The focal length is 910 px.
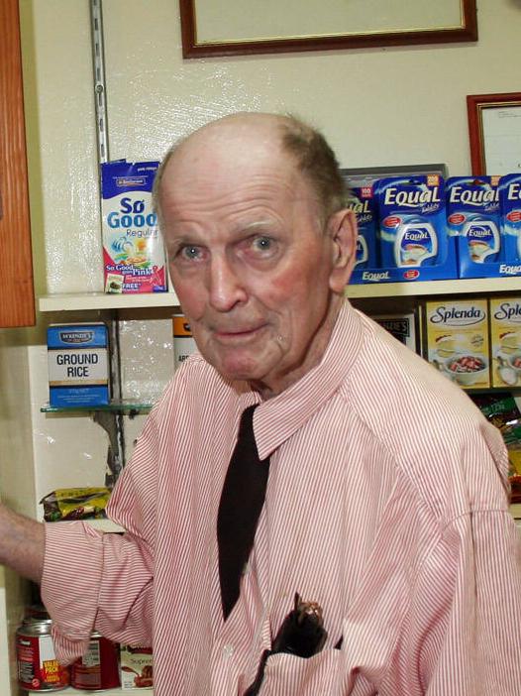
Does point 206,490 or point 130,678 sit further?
point 130,678

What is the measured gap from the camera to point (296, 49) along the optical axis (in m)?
2.09

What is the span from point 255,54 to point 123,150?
1.25 ft

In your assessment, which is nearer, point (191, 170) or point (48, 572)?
point (191, 170)

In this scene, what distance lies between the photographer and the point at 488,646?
3.09 feet

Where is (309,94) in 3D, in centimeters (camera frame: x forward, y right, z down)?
(212, 11, -59)

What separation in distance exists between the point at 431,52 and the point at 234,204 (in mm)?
1335

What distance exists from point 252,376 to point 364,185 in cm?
99

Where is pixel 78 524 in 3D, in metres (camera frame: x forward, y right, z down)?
(1.29, -0.26, 0.25)

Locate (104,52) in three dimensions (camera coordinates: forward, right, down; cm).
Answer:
(212, -36, -69)

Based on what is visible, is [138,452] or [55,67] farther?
[55,67]

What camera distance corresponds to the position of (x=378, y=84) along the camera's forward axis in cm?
212

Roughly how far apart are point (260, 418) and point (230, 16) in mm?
1283

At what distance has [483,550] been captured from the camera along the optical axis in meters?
0.93

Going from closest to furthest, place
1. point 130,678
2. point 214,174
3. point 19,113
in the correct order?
point 214,174 < point 19,113 < point 130,678

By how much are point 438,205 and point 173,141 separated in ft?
2.18

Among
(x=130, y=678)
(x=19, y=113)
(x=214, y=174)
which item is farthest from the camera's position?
(x=130, y=678)

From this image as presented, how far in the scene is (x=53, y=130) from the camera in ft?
6.99

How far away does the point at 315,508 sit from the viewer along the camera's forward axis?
1053 mm

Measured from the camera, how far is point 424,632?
0.94m

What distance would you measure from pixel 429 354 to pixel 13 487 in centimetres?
94

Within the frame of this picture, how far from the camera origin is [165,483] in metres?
1.26

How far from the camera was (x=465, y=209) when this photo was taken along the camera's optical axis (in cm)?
186
